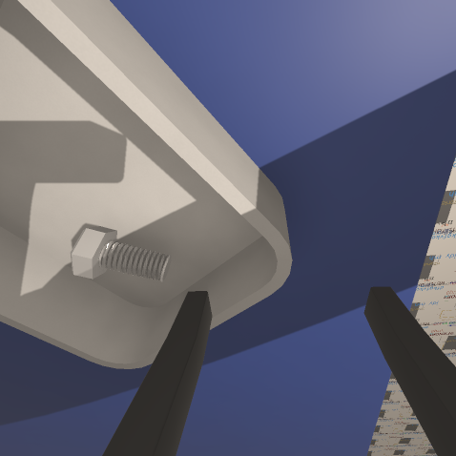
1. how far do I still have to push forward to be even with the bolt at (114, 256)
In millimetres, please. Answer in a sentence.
The along-axis distance from the fingertips to the bolt at (114, 256) works out to 56 millimetres.
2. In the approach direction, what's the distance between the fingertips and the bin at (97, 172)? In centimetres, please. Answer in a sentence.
The forward distance from the fingertips along the gripper's pointing direction to the bin at (97, 172) is 7.5 centimetres.
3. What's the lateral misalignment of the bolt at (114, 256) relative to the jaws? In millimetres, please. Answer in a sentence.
I need to move sideways to line up with the bolt at (114, 256), and the move is 107 millimetres left.
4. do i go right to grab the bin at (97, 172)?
No.
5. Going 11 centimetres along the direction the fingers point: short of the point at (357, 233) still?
No.
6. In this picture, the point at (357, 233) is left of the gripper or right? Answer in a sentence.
Relative to the gripper, the point at (357, 233) is on the right.
